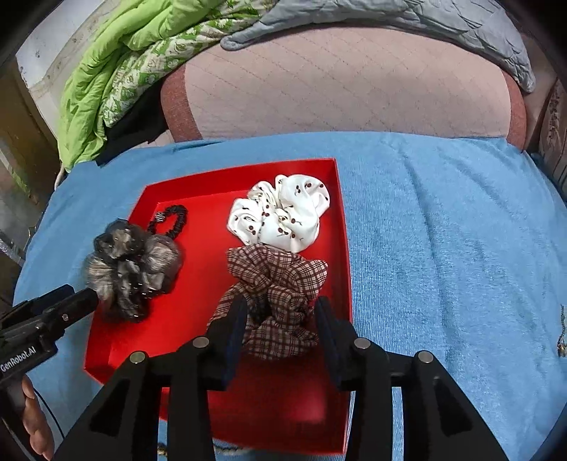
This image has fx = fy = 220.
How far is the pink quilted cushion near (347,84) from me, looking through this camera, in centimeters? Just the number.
25.3
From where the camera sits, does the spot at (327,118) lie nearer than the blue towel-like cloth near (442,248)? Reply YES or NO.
NO
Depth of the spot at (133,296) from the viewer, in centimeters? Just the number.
15.7
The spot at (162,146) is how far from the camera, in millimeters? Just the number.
360
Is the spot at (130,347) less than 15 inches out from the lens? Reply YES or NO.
YES
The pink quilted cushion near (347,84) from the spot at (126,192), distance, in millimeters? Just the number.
407
